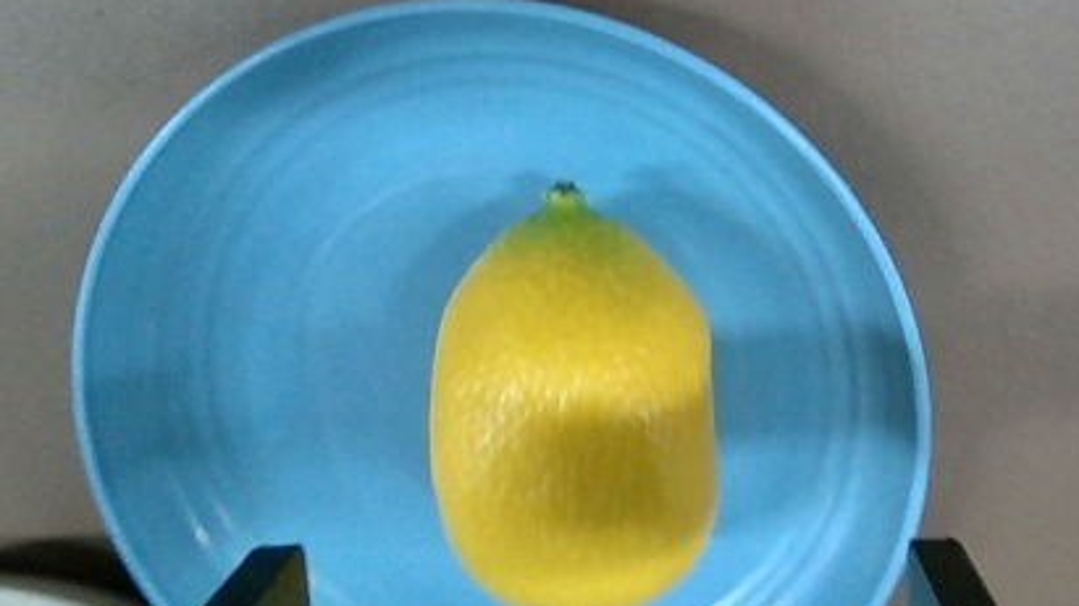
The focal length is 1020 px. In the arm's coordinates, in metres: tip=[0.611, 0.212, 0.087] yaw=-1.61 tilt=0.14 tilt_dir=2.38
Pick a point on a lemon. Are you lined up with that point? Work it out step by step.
Lemon: pixel (576, 449)
Spot straight below the gripper: (634, 463)
Gap right in the image ≈ -0.010 m
Gap up in the image ≈ 0.003 m
Image right, in the arm's axes = (cos(yaw), sin(yaw)) = (cos(-1.61), sin(-1.61)) = (-0.039, -0.999)
Image up, in the arm's axes = (-sin(yaw), cos(yaw)) = (0.999, -0.039)
Move = gap right × image right + gap up × image up = -0.010 × (-0.039, -0.999) + 0.003 × (0.999, -0.039) = (0.003, 0.010) m
New position = tip + move = (0.611, 0.212) + (0.003, 0.010) = (0.614, 0.222) m
Length of the move = √(0.003² + 0.010²) = 0.010 m
Lined up (within 0.02 m)? 0.010 < 0.02, so yes
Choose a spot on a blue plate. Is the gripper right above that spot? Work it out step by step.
Blue plate: pixel (290, 234)
Spot straight below the gripper: (634, 463)
Gap right in the image ≈ -0.090 m
Gap up in the image ≈ 0.029 m
Image right, in the arm's axes = (cos(yaw), sin(yaw)) = (cos(-1.61), sin(-1.61)) = (-0.039, -0.999)
Image up, in the arm's axes = (-sin(yaw), cos(yaw)) = (0.999, -0.039)
Move = gap right × image right + gap up × image up = -0.090 × (-0.039, -0.999) + 0.029 × (0.999, -0.039) = (0.032, 0.089) m
New position = tip + move = (0.611, 0.212) + (0.032, 0.089) = (0.643, 0.301) m
Length of the move = √(0.032² + 0.089²) = 0.095 m
Lined up (within 0.02 m)? 0.095 ≥ 0.02, so no
